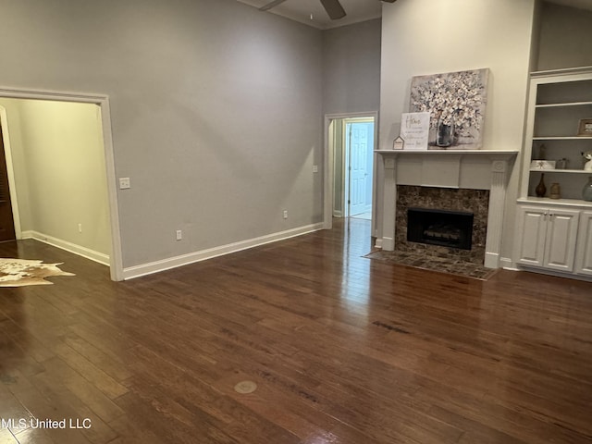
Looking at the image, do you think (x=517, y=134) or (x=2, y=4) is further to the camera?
(x=517, y=134)

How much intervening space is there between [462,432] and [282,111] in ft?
17.7

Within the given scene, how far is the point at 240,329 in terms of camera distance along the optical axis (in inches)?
136

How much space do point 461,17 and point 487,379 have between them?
4293 mm

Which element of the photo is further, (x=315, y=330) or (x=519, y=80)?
(x=519, y=80)

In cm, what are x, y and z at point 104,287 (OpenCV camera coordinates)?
(-216, 74, 455)

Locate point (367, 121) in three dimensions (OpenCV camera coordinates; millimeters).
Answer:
(1526, -2136, 8547)

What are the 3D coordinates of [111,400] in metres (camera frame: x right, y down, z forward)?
(-1.14, 1.11, 2.49)

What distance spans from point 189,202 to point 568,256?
15.3 feet

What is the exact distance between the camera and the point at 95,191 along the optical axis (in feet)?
17.5

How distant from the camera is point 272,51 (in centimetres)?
621

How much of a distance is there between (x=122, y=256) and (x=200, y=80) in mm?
2466

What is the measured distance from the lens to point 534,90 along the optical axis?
4.66 metres

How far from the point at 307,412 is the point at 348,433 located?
0.28 meters

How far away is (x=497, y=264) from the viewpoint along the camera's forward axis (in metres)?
5.05

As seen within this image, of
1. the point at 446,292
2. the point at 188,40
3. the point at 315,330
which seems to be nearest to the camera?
the point at 315,330

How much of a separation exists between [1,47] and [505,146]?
17.7 feet

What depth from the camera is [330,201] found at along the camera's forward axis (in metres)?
7.62

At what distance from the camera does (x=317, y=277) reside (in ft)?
15.8

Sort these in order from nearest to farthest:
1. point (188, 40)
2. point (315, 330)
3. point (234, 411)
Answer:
point (234, 411) → point (315, 330) → point (188, 40)

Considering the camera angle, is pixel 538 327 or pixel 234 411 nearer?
pixel 234 411

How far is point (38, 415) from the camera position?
2.36m

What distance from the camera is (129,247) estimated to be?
480cm
